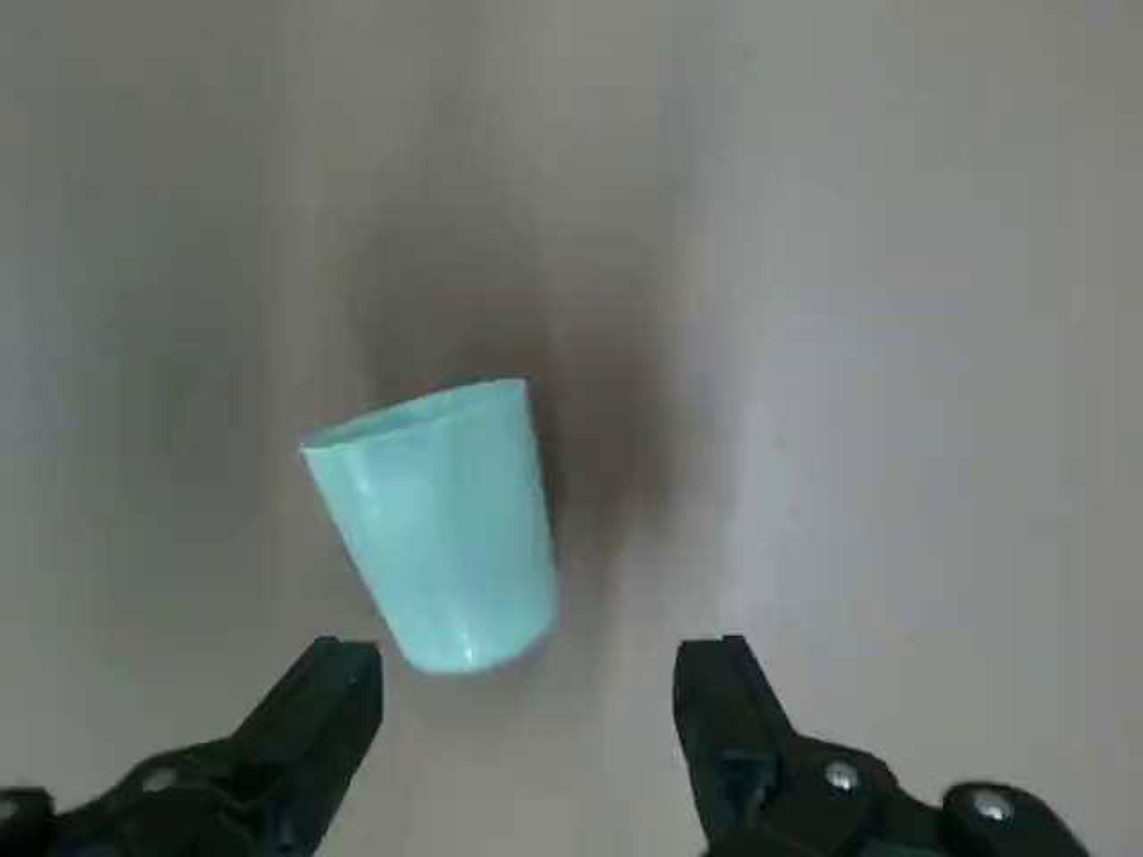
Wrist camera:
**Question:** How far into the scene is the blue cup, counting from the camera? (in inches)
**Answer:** 8.0

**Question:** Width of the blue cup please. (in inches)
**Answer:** 2.5

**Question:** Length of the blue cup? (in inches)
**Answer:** 3.5

